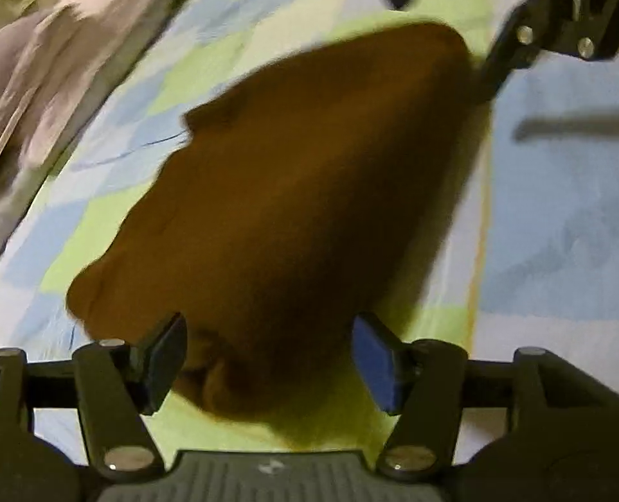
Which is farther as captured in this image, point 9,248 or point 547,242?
point 9,248

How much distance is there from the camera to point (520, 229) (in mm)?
188

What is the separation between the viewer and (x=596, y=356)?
141mm

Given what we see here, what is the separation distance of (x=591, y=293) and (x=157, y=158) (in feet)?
1.489

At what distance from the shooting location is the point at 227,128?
0.339m

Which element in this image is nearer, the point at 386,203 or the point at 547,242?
the point at 547,242

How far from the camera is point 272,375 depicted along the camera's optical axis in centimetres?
18.4

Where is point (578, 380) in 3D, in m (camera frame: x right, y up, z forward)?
(0.053, -0.026, 0.080)

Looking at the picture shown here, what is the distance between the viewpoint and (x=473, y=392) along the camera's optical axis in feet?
0.306

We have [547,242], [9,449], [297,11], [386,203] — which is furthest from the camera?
[297,11]

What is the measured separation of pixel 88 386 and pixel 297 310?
0.372ft

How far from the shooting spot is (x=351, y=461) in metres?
0.064

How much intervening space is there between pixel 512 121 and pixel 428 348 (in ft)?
0.543

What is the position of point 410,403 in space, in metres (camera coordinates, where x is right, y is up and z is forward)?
(0.018, -0.027, 0.080)

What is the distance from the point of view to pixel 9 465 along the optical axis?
5.3 cm

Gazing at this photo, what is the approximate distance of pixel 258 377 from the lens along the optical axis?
0.600 feet

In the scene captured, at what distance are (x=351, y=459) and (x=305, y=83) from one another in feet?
0.907

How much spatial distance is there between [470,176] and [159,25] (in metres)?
0.903

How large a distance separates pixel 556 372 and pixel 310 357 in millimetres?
120

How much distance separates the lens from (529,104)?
219 millimetres

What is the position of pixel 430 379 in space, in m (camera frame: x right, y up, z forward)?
(0.024, -0.025, 0.088)

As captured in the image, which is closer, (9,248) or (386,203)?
(386,203)

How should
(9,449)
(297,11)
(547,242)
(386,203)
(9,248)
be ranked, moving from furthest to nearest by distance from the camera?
1. (9,248)
2. (297,11)
3. (386,203)
4. (547,242)
5. (9,449)
